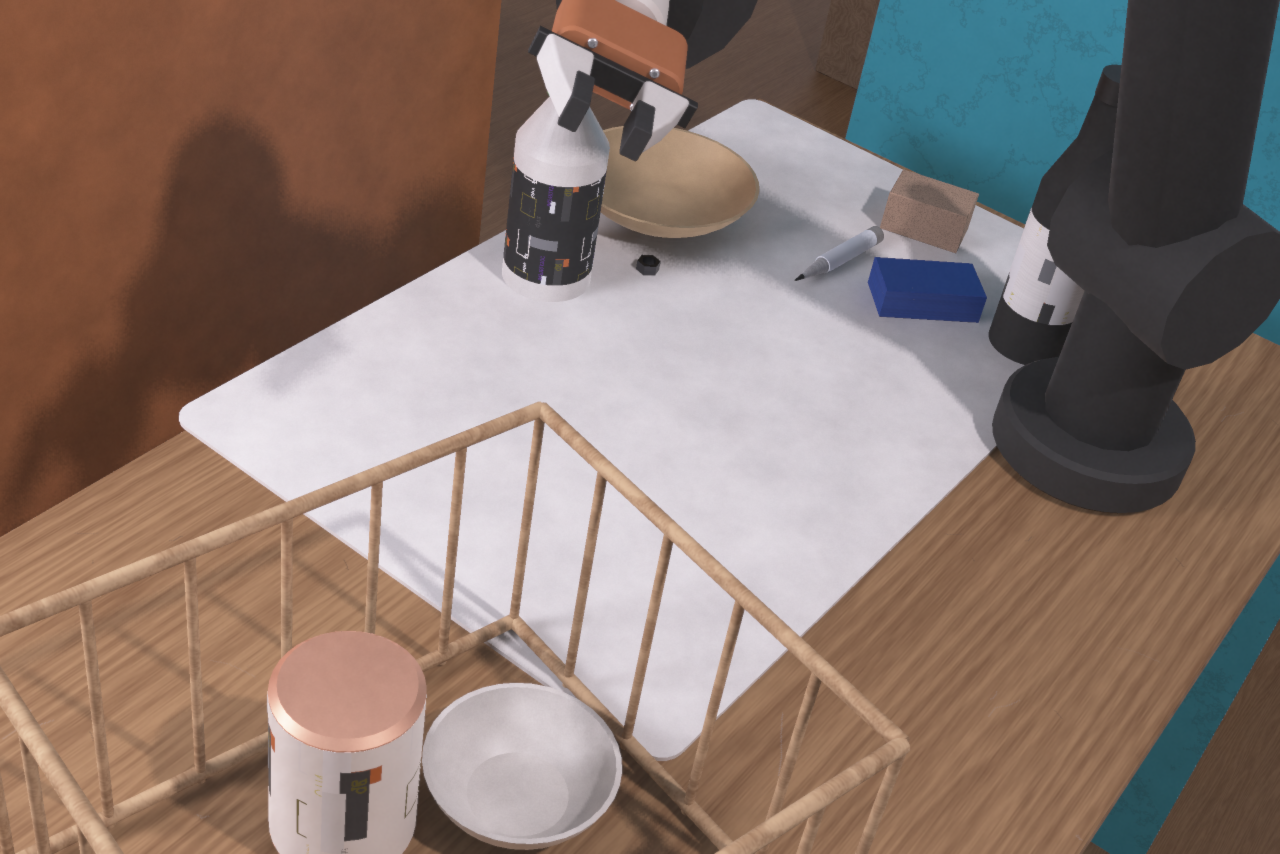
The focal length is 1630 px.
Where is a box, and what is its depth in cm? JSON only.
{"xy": [929, 211], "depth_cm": 133.1}
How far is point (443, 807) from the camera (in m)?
0.81
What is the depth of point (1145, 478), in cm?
109.6
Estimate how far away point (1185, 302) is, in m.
1.00
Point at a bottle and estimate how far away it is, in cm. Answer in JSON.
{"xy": [554, 206], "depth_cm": 115.8}
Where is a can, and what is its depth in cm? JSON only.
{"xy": [345, 745], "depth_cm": 74.2}
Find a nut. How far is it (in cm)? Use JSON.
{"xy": [648, 265], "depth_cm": 125.2}
